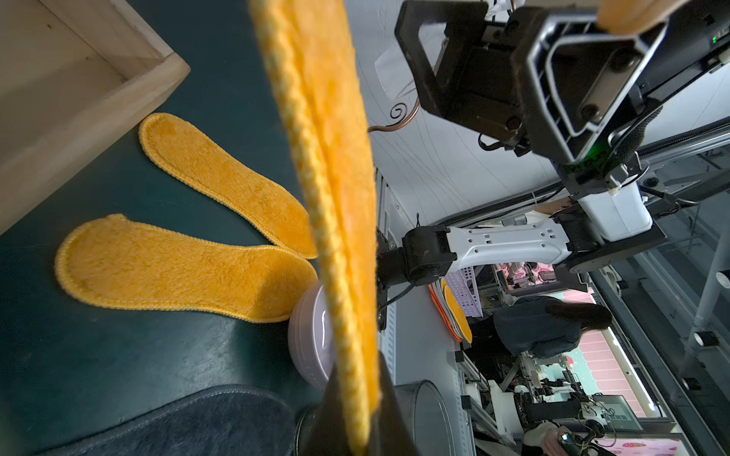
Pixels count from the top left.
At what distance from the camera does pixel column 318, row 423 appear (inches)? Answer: Estimated at 2.4 in.
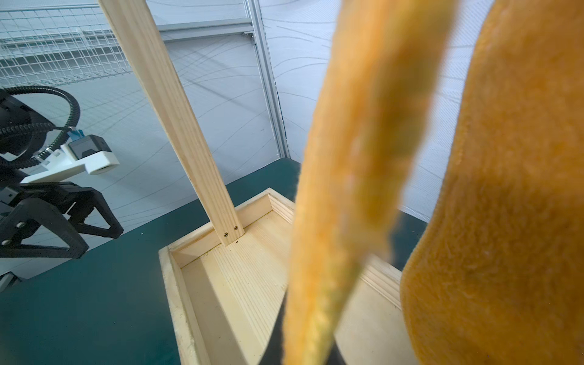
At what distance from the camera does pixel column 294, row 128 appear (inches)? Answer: Estimated at 26.6 in.
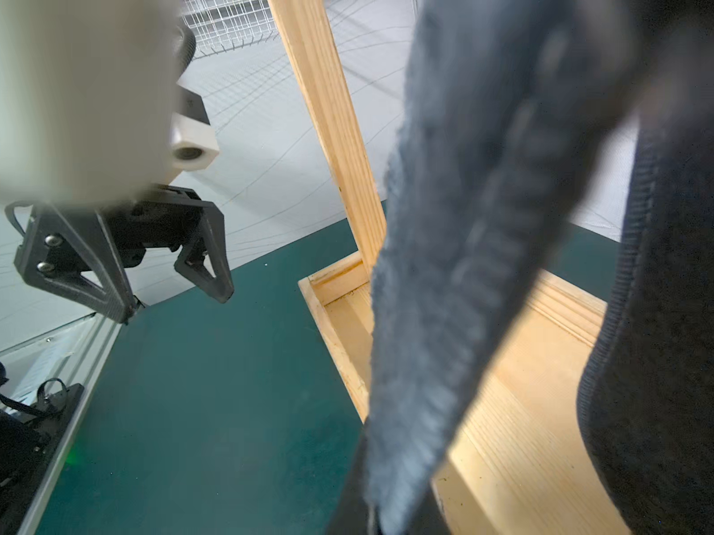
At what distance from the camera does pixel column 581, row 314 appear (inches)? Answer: Estimated at 12.0 in.
